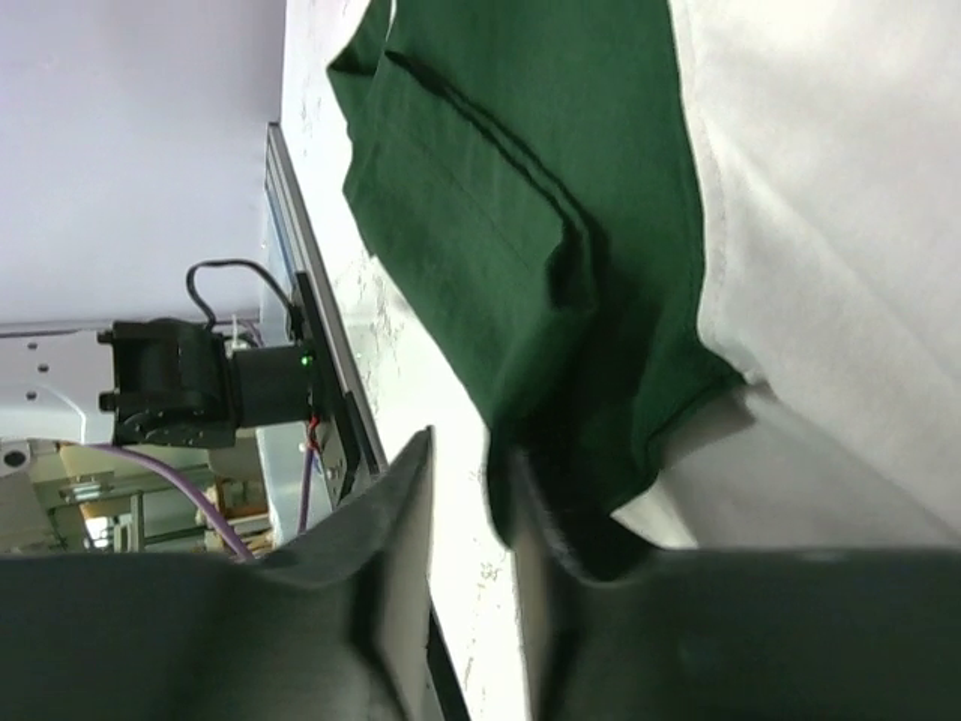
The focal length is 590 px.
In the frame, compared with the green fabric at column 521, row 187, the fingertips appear lower.
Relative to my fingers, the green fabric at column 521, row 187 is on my right.
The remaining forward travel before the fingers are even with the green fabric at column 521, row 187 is 2.6 inches.
